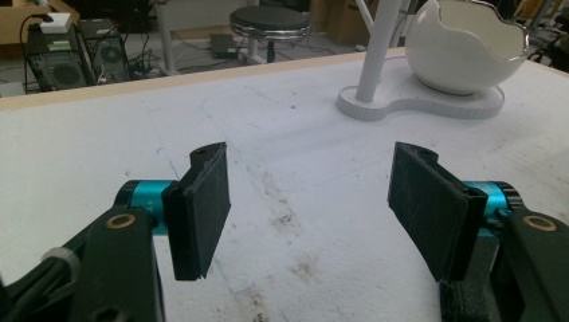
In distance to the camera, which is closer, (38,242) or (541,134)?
(38,242)

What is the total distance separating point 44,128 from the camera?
10.18 inches

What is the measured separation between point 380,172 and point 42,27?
4.968 feet

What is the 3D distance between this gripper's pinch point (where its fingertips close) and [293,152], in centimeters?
15.1

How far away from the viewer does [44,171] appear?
8.60 inches

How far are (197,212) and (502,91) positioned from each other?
0.462 m

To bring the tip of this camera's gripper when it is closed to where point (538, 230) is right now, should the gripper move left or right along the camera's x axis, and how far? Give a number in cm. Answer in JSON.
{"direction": "right", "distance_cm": 4.8}

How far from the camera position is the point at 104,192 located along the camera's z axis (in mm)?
207

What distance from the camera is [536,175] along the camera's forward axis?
272mm

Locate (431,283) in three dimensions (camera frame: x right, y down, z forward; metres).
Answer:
(0.089, 0.074, 0.175)

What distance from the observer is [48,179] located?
0.212 metres

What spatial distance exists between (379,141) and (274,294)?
0.189 metres

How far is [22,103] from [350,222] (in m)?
0.332

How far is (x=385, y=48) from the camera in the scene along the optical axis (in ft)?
0.966

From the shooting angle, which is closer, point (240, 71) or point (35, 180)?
point (35, 180)

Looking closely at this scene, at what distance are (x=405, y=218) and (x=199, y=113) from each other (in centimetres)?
24.9

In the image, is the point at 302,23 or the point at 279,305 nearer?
the point at 279,305

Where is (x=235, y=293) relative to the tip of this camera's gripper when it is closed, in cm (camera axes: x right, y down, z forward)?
(-3.7, 6.5, 4.6)

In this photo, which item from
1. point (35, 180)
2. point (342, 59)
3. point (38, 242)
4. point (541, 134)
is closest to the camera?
point (38, 242)

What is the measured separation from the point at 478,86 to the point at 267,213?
301mm

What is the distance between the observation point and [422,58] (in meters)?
0.347

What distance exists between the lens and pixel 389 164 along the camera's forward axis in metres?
0.263

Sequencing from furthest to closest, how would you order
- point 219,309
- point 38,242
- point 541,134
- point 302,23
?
point 302,23
point 541,134
point 38,242
point 219,309

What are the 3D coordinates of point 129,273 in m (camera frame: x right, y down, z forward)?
(-0.029, 0.021, 0.054)

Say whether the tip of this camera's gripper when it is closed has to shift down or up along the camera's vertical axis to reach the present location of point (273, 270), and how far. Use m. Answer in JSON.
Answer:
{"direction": "down", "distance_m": 0.057}

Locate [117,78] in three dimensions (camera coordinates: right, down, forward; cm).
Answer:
(-81.0, -40.1, 140.2)

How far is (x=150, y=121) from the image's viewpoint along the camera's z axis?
0.282m
